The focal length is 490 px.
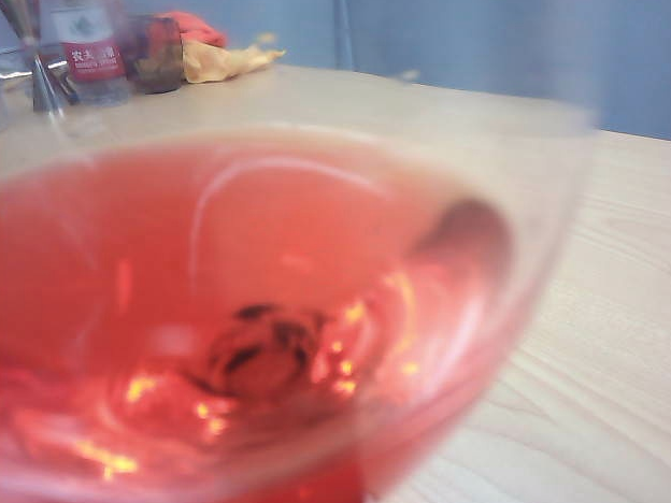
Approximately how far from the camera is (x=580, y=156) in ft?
1.380

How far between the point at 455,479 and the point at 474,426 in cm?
2.5

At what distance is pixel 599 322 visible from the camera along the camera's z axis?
0.759 ft

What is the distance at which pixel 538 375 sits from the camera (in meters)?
0.206

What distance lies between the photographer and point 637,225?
308 millimetres

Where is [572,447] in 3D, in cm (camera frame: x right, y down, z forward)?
(8.5, 7.0, 17.5)

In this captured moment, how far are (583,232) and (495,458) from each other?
186 millimetres

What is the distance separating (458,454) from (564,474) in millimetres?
35

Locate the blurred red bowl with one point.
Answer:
[259,317]

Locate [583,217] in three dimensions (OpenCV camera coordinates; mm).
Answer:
(164, -22, 324)

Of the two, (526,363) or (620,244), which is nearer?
(526,363)

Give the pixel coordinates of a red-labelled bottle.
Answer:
(87, 54)

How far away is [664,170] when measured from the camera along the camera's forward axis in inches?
14.88

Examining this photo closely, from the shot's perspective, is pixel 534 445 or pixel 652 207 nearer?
pixel 534 445

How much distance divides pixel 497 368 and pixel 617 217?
0.562 feet

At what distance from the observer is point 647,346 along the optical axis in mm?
215

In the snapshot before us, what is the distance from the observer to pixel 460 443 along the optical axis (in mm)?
181

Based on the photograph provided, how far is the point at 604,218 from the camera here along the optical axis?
0.319 metres

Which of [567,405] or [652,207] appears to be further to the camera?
[652,207]
